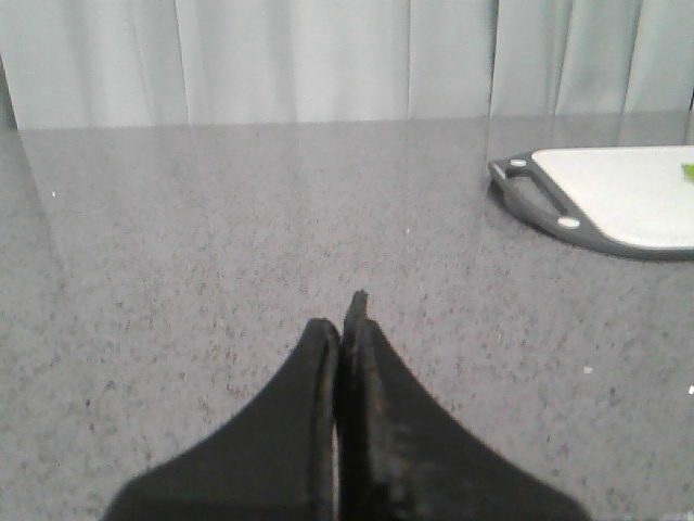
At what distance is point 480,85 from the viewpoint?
0.752 metres

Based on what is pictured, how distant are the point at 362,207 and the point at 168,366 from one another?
239 millimetres

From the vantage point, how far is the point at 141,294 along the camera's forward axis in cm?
33.9

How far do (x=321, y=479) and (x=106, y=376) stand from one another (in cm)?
23.3

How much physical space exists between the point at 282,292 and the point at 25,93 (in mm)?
643

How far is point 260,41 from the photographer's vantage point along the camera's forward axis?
73.5 cm

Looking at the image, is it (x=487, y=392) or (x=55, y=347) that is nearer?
(x=487, y=392)

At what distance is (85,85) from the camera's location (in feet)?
2.484

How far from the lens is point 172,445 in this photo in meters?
0.223

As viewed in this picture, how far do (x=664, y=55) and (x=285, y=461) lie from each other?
0.843 m

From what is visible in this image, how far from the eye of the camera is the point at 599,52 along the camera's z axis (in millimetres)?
739

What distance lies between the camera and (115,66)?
2.453ft

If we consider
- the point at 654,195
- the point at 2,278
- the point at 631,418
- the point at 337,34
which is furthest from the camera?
the point at 337,34

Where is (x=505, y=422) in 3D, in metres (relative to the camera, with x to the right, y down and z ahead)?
(0.067, 0.079, 0.227)

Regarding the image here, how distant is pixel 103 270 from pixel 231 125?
0.452m

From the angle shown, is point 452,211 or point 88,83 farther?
point 88,83

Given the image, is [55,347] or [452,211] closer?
[55,347]

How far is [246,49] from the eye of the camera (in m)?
0.739

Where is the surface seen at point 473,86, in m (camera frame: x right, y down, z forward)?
(0.177, -0.211, 0.752)

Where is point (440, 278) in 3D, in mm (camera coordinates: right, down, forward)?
(60, 27, 343)

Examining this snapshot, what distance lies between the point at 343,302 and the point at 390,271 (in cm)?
4.9

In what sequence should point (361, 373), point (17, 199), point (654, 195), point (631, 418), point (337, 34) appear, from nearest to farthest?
point (361, 373) < point (631, 418) < point (654, 195) < point (17, 199) < point (337, 34)

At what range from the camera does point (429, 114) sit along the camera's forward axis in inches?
30.27
